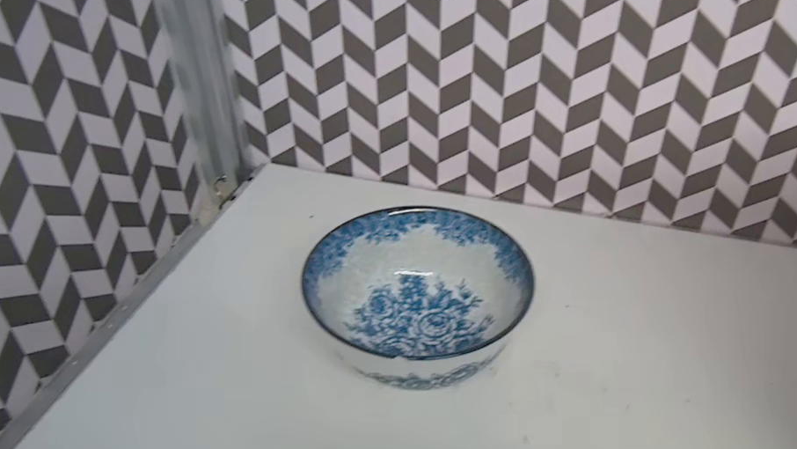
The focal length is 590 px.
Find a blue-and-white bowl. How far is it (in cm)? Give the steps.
Position in the image: (419, 296)
Opposite edges: (359, 350), (477, 217)
Span in pixels = sqrt((477 - 359)^2 + (350 - 217)^2) = 178 px
Actual span: about 10.0 cm
Distance = focal length * actual span / span in pixels = 590 * 10.0 / 178 = 33.1 cm
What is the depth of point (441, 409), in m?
0.310
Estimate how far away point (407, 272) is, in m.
0.370
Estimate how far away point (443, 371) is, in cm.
29.6
